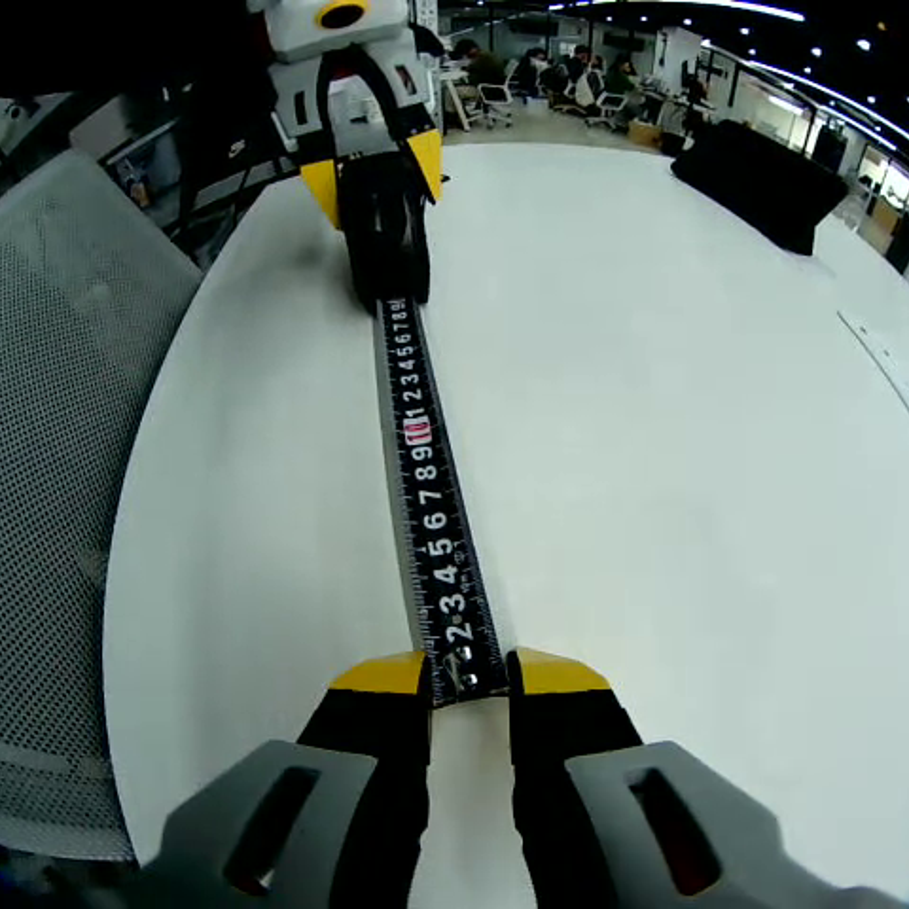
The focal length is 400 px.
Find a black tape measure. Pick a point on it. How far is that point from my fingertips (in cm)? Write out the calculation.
Where the fingertips would meet: at (469, 649), depth ≈ 12.5 cm
Black tape measure: at (457, 633), depth ≈ 11.7 cm
Ahead = object depth - fingertip depth = 11.7 - 12.5 = -0.8 cm
Right of the fingertips ≈ -0.4 cm
Down from the fingertips ≈ -1.0 cm
Total distance = √(ahead² + right² + down²) = √((-0.8)² + (-0.4)² + (-1.0)²) = 1.3 cm
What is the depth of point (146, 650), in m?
0.124
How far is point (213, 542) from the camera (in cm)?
15.2
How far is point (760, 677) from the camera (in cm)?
11.0
